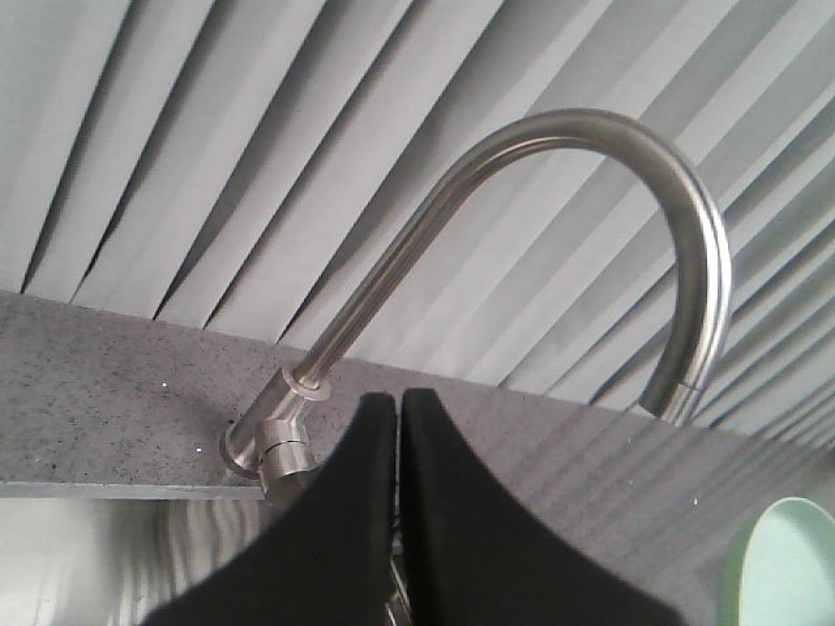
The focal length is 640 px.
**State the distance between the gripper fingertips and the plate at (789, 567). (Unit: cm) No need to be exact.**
45 centimetres

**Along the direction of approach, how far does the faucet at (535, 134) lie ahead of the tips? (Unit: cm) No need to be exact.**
28 centimetres

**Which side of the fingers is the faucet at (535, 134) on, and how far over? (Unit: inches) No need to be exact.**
right 3 inches

